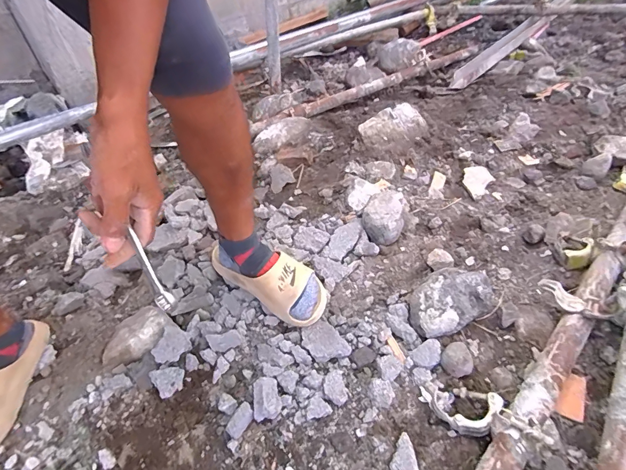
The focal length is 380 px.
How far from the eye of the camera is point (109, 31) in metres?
0.33

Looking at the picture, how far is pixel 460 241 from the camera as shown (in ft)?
2.91

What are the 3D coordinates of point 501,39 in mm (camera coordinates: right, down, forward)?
(956, -991, 1915)

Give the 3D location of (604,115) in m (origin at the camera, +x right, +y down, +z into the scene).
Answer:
(0.945, -0.389, 1.224)

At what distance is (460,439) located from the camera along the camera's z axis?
592 millimetres

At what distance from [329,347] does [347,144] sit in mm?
680

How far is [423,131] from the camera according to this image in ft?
3.83

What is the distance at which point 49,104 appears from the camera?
5.127 ft

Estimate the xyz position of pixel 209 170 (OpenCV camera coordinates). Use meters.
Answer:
(-0.152, -0.096, 0.556)

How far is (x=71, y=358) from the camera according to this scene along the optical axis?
74.1cm

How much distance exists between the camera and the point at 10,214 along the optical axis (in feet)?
4.08

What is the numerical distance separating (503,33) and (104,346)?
2.27 meters

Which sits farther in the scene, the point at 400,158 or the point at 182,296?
the point at 400,158

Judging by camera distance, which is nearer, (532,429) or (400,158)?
(532,429)

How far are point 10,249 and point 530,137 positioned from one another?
1.61m

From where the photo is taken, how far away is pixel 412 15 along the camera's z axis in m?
2.08

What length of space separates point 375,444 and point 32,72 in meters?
1.97

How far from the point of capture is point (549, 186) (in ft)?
3.30

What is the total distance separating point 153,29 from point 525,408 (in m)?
0.69

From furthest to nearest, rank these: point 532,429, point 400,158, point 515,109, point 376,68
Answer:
point 376,68 > point 515,109 > point 400,158 > point 532,429

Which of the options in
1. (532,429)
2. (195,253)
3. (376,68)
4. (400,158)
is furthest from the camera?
(376,68)

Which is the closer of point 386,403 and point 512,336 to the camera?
point 386,403

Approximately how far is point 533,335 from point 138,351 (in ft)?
2.45
